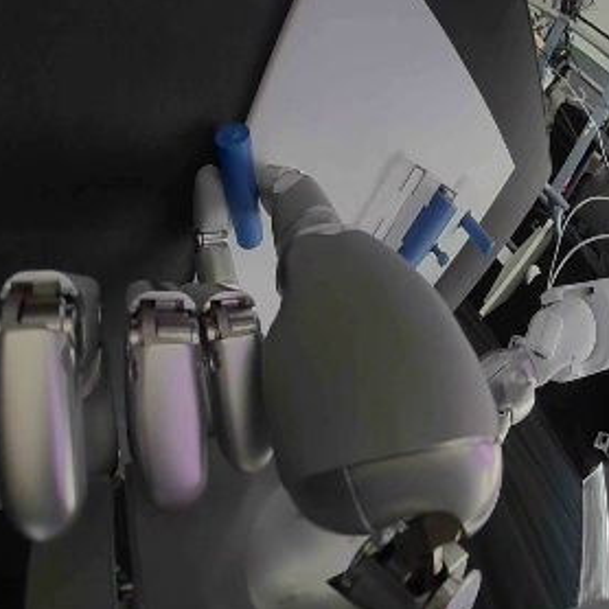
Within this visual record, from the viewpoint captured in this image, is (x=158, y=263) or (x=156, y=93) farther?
(x=158, y=263)

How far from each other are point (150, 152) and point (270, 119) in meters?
0.052

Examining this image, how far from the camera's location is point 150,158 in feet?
0.325

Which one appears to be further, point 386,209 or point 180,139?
point 386,209

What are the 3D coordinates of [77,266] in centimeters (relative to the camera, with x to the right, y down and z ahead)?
(-10.4, -1.1, 10.9)

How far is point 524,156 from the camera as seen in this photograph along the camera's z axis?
349 millimetres

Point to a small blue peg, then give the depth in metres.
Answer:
[235,182], 0.113 metres

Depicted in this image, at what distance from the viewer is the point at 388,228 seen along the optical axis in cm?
21.0

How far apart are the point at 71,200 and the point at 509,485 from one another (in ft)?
7.010

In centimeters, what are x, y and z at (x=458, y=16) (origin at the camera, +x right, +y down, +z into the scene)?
(9.9, -13.5, 13.1)

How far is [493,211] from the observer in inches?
15.93

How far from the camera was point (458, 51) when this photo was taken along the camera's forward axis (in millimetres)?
149

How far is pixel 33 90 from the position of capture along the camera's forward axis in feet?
0.188

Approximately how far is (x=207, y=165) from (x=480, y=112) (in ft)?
0.752

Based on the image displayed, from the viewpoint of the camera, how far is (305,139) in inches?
5.24

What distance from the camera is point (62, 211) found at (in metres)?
0.089

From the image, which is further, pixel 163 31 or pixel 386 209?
pixel 386 209

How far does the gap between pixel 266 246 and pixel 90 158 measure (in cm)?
10.0
